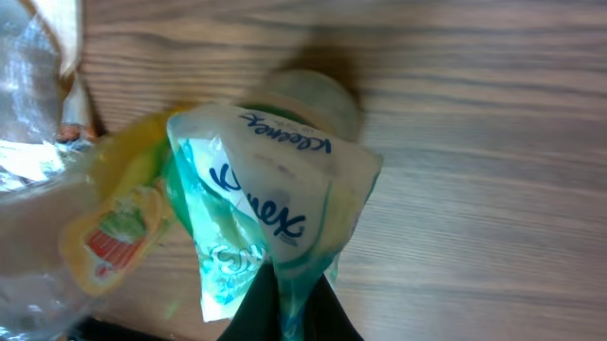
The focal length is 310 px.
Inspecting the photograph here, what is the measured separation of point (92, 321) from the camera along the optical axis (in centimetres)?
42.8

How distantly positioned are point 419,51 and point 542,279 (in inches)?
6.35

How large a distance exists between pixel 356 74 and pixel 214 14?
0.266ft

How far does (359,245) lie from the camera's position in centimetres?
21.6

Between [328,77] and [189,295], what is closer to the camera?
[328,77]

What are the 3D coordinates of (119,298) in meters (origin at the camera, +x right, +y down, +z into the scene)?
(-0.221, 0.159, 0.372)

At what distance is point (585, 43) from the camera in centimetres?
12.5

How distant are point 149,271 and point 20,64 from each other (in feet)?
0.714

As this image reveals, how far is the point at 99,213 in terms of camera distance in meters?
0.127

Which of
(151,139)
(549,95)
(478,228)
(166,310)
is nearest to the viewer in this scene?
(549,95)

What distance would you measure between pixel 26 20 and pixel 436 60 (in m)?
0.225

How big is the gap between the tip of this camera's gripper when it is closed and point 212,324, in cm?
29.5

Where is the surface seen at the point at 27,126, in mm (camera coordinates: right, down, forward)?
(-174, -27, 195)

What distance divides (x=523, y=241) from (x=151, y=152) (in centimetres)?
21.4

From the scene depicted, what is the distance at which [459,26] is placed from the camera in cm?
13.4

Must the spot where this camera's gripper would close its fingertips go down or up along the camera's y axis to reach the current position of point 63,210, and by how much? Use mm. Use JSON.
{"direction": "up", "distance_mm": 18}

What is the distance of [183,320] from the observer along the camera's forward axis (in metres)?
0.353

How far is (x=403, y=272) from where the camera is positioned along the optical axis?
0.218 meters

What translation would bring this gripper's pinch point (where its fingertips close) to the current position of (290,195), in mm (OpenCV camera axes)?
(-2, -28, -13)

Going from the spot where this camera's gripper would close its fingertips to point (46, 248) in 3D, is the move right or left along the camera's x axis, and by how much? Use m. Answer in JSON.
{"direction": "left", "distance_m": 0.093}

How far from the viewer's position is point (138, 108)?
0.209 meters

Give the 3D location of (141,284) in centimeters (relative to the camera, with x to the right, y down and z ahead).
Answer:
(-17.6, 12.8, 33.7)

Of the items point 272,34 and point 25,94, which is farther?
point 25,94

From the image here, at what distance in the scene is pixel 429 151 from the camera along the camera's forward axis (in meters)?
0.167

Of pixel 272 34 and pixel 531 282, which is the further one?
pixel 531 282

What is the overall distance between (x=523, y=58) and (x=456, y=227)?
100 millimetres

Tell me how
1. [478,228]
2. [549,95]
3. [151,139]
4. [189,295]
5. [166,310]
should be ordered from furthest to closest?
[166,310] → [189,295] → [478,228] → [151,139] → [549,95]
